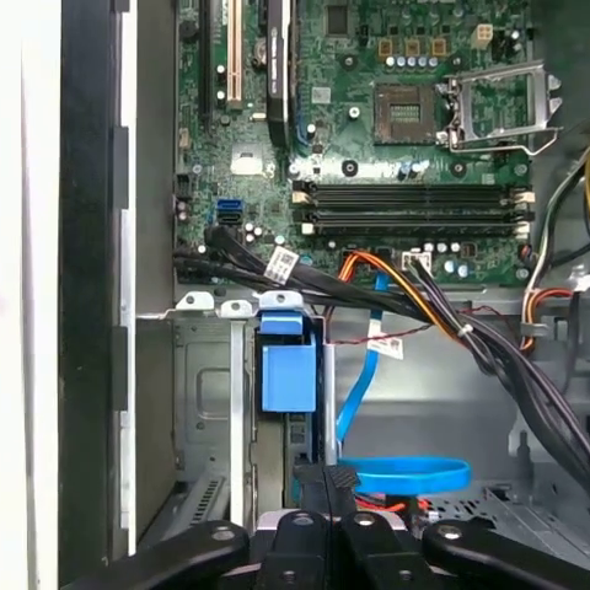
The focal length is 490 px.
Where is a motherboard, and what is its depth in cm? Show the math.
Position in the image: (316, 116)
Edges: (178, 143), (507, 143)
Apparent size = 507 − 178 = 329 px
Actual size ≈ 22.4 cm
Distance = focal length × actual size ÷ apparent size = 490 × 22.4 ÷ 329 = 33.4 cm
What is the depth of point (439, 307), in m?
0.28
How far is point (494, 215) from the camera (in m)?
0.33
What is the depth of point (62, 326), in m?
0.18
